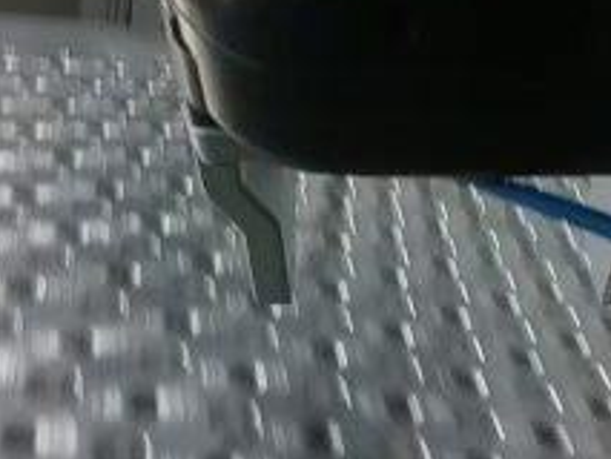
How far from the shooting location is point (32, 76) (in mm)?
286

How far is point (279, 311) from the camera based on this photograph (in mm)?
177

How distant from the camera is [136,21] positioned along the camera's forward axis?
2.058 meters

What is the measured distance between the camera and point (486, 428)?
0.153 metres

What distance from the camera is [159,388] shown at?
0.471 feet

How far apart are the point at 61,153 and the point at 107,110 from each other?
0.046 meters

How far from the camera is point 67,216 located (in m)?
0.196

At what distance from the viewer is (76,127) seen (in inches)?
9.90

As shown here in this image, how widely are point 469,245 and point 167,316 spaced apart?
0.100 m

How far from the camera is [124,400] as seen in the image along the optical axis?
0.456 ft

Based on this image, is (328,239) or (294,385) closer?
(294,385)

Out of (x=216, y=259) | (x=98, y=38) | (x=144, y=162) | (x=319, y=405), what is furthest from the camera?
(x=98, y=38)

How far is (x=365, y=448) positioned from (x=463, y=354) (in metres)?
0.045

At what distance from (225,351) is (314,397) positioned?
0.019 m

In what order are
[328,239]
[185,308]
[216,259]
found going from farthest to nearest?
[328,239]
[216,259]
[185,308]

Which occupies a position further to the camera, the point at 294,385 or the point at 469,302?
the point at 469,302

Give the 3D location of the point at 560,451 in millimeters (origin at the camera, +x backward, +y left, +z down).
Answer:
(-151, -45, 39)

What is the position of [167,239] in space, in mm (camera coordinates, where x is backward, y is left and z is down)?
(-197, 30, 2)

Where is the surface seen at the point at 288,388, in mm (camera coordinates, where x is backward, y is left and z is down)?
(-151, 3, 28)

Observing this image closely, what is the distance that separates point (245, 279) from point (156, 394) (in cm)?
4.8

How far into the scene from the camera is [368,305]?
18.8cm

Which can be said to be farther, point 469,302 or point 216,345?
point 469,302

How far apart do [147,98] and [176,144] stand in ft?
0.142
